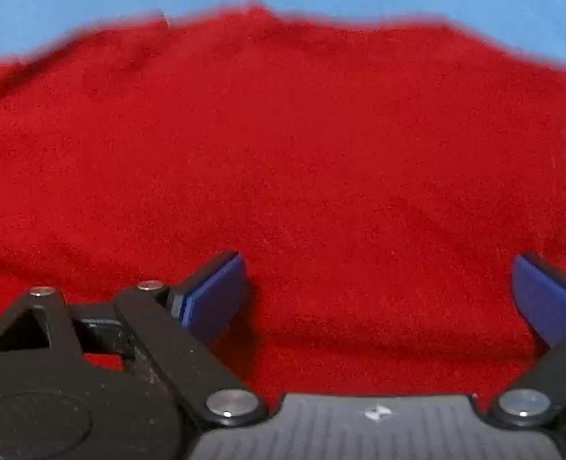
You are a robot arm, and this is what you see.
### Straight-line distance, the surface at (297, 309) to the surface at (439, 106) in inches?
5in.

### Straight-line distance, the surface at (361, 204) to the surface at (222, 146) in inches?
3in.

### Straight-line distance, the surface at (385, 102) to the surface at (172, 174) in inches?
4in.

